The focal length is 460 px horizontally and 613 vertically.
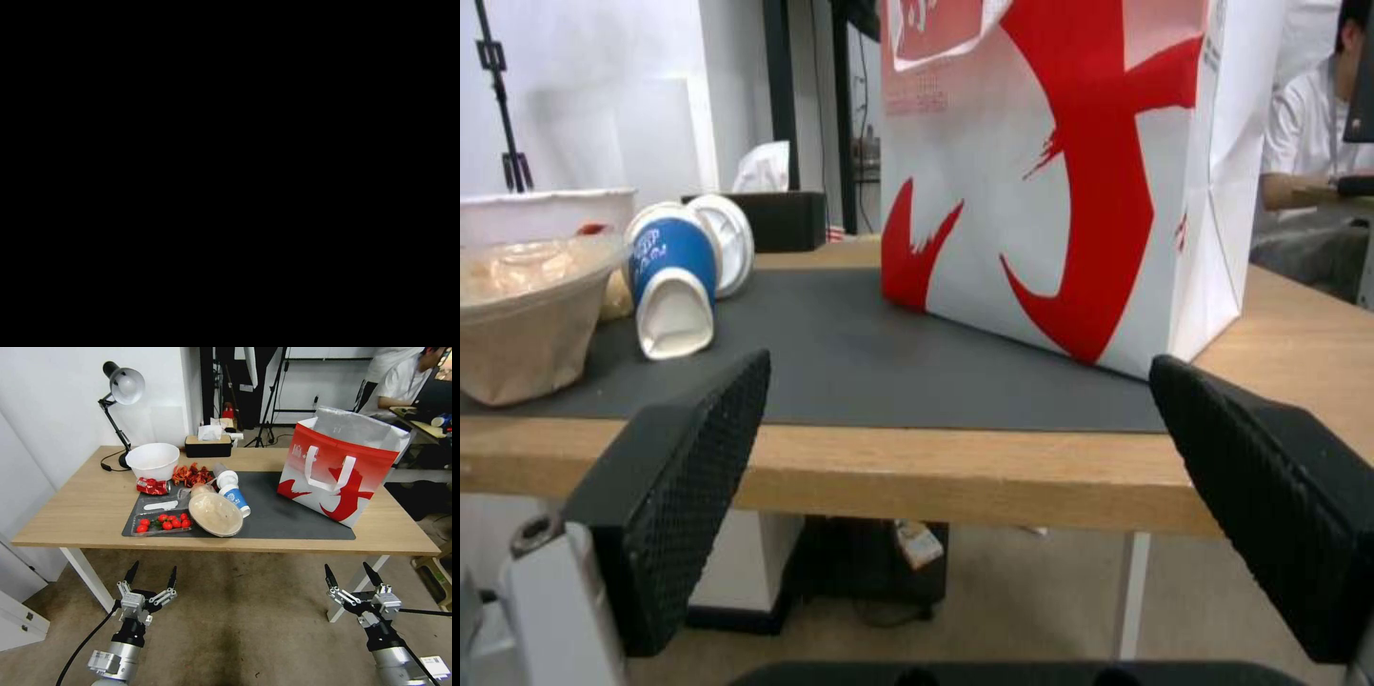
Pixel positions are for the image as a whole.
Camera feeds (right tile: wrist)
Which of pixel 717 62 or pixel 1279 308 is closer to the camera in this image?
pixel 1279 308

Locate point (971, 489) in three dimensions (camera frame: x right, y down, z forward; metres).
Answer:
(0.023, 0.049, 0.209)

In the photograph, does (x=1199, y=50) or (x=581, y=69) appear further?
(x=581, y=69)

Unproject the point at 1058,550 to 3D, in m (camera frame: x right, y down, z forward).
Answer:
(0.403, 0.446, 1.337)

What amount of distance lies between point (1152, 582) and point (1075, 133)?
1218 millimetres

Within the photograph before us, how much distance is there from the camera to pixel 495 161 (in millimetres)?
921

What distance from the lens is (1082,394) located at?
0.271 meters

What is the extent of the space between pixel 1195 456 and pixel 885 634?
1.136 metres

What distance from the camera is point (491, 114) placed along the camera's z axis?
0.900m

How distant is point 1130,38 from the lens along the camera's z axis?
0.257 meters

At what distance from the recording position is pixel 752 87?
97.5 cm

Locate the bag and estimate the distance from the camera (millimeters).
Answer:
(1070, 182), 294 millimeters

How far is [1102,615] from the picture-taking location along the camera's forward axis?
1.146m

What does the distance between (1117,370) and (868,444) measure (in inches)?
6.67

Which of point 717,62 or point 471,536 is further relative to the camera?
point 471,536

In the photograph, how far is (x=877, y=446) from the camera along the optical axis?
0.234 m

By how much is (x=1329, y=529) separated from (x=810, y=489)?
0.638ft

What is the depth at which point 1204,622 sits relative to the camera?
1.112 metres
